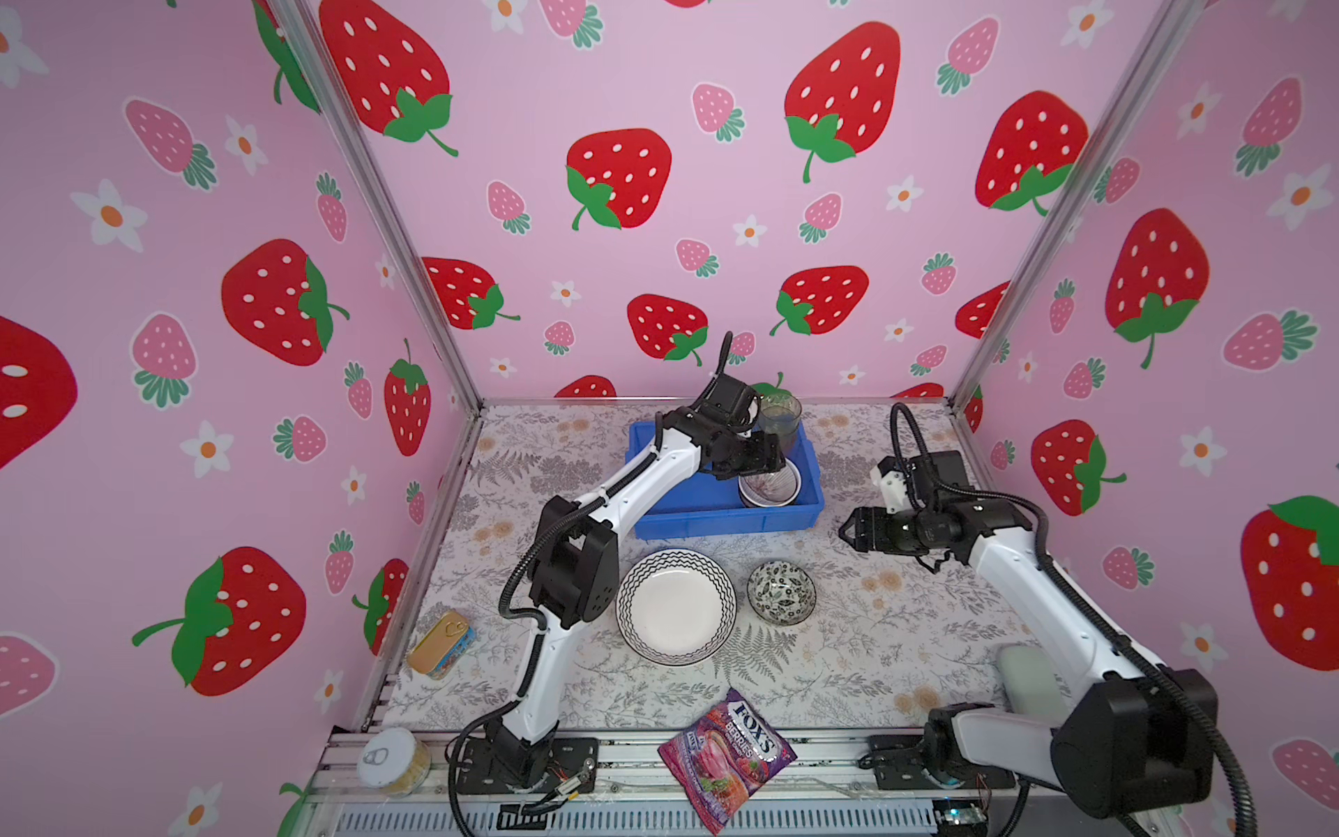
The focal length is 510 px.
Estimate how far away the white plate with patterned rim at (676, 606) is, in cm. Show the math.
Opposite edges: (676, 547), (676, 665)
Physical size ~ 20.1 cm
Size in the image = 665 - 547 = 118 px
Depth = focal length * physical size / size in the image = 510 * 20.1 / 118 = 86.9 cm
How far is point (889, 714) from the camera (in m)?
0.805
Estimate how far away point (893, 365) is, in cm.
119.8
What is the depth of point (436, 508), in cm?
110.5
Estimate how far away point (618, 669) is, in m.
0.850
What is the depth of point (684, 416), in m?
0.700
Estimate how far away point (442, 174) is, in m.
0.858
